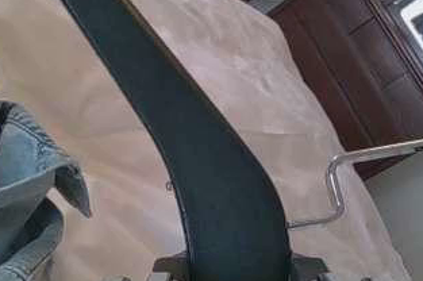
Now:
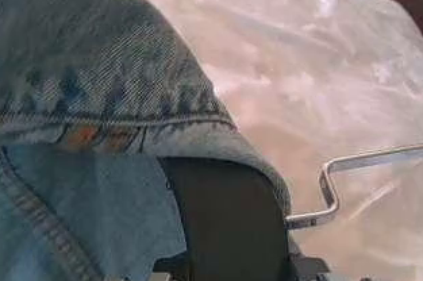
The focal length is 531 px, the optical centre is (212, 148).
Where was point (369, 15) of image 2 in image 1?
[246, 19]
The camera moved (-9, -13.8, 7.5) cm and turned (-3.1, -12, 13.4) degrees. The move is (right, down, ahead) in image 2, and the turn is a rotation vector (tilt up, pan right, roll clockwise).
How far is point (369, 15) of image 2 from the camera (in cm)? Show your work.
Match in image 1: (246, 19)
Lens distortion: small
With the camera's turn undone = (246, 19) rotated by (3.1, 12, -13.4) degrees = (325, -34)
Shift in y = -34 - 15 = -49 px
Pixels from centre = -34 - 148 = -182 px
Depth = (focal length · move down - pixels from centre · move ahead) / shift = (531 · (-13.8) - (-182) · 7.5) / (-49) = (-7327.8 - (-1365)) / (-49) = -5962.8 / (-49) = 121.7 cm
